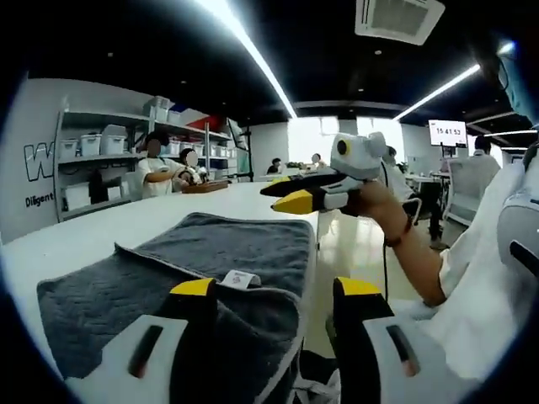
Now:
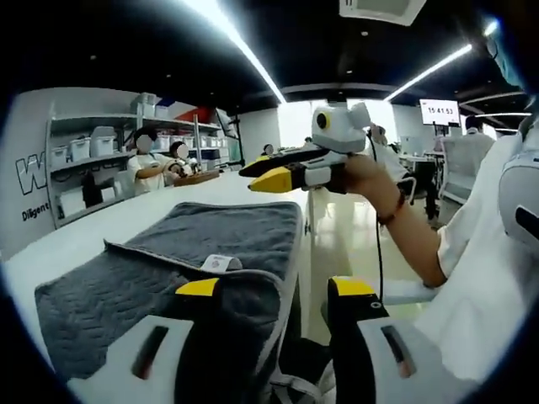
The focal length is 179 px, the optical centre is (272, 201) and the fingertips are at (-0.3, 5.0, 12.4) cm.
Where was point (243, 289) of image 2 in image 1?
[264, 307]
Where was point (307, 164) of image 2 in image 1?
[327, 189]
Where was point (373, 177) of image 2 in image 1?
[384, 202]
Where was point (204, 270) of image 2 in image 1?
[225, 285]
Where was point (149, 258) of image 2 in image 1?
[165, 268]
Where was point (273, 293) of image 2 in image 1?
[292, 311]
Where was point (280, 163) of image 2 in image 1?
[300, 186]
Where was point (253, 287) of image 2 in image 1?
[273, 305]
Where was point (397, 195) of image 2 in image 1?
[404, 220]
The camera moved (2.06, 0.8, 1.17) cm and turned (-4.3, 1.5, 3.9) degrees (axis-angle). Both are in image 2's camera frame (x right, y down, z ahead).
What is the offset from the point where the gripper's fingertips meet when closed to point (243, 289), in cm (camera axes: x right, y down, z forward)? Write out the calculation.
Match in image 1: (264, 307)
Lens distortion: too large to triangulate
Depth by eye ≈ 14.0 cm
Right of the camera ≈ -2.5 cm
Down from the camera ≈ 7.7 cm
Offset = (right, down, depth) − fingertips = (-2.5, 7.7, 14.0) − (-0.3, 5.0, 12.4) = (-2.2, 2.7, 1.6) cm
Would closing now pinch that exact spot? no
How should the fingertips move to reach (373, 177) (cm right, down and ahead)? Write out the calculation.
Match in image 1: (384, 202)
Lens distortion: too large to triangulate
Depth by eye ≈ 24.5 cm
Right of the camera ≈ 15.8 cm
Down from the camera ≈ -3.8 cm
Offset = (right, down, depth) − fingertips = (15.8, -3.8, 24.5) − (-0.3, 5.0, 12.4) = (16.1, -8.8, 12.1) cm
Would closing now pinch that exact spot? no
